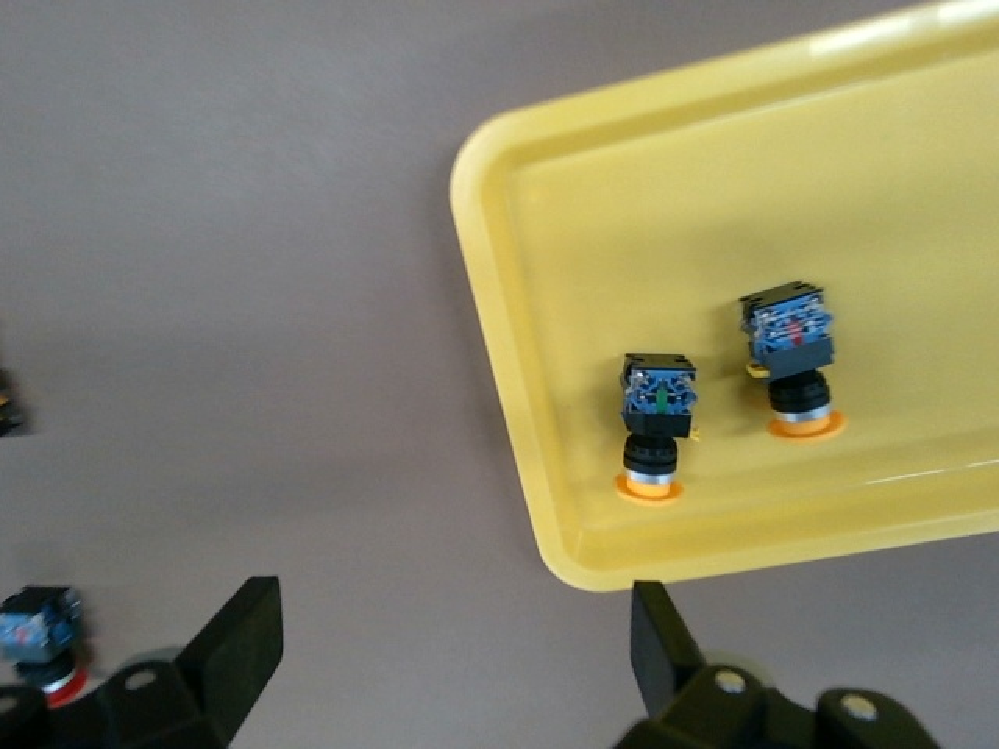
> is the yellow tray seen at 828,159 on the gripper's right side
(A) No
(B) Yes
B
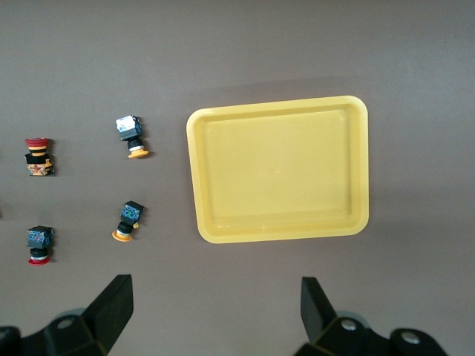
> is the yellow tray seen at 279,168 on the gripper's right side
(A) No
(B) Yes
B
